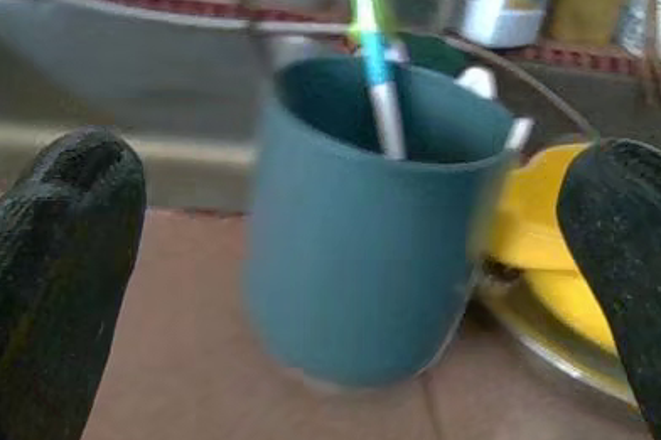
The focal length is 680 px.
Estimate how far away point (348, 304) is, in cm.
21.0
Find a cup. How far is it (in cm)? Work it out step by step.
Pixel: (361, 228)
Edge pixels: (256, 168), (476, 245)
Apparent size = √((476 − 256)² + (245 − 168)²) = 233 px
Real size ≈ 7.1 cm
Distance = focal length × real size / apparent size = 680 × 7.1 / 233 = 20.7 cm
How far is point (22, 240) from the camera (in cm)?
6.9
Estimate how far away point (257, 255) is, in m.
0.23
